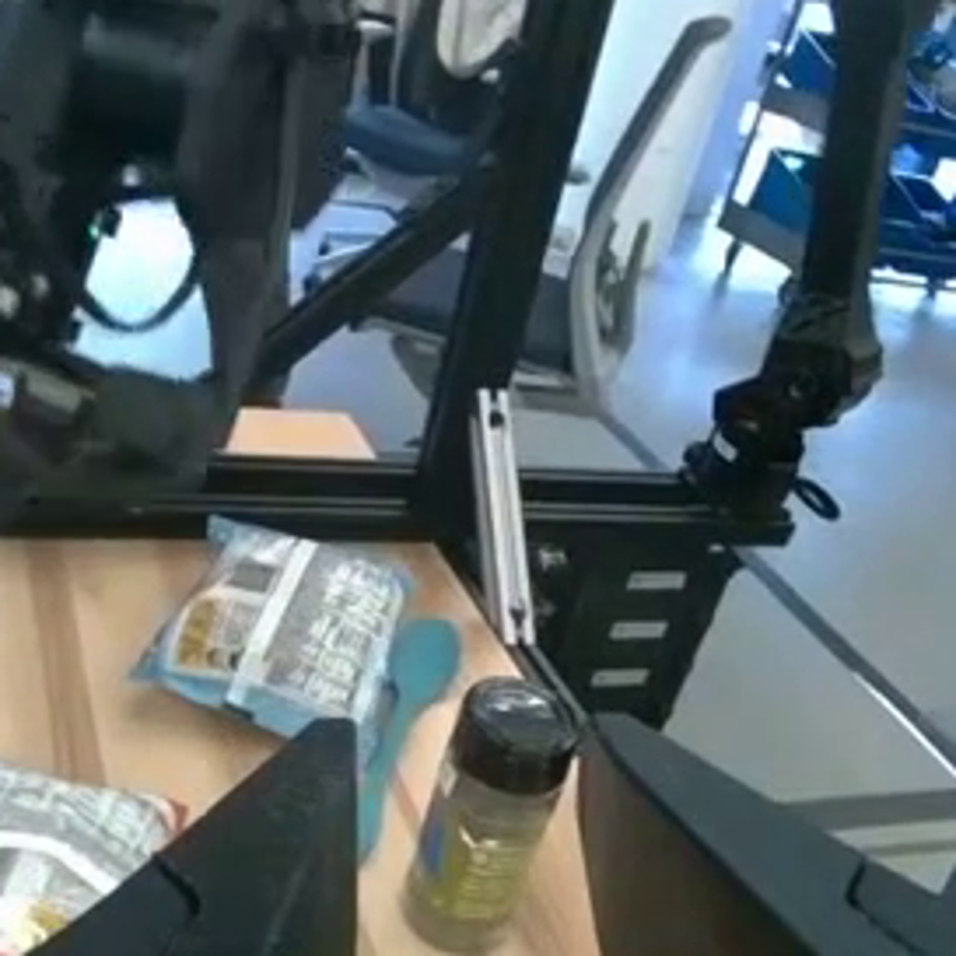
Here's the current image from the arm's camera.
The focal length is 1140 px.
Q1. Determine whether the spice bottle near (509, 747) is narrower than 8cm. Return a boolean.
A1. true

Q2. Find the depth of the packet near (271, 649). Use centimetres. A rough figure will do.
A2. 53cm

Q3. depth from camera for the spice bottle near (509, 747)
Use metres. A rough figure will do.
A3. 0.40m

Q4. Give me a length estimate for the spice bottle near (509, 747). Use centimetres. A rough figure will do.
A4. 11cm

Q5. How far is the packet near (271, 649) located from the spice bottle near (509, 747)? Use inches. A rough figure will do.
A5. 6in

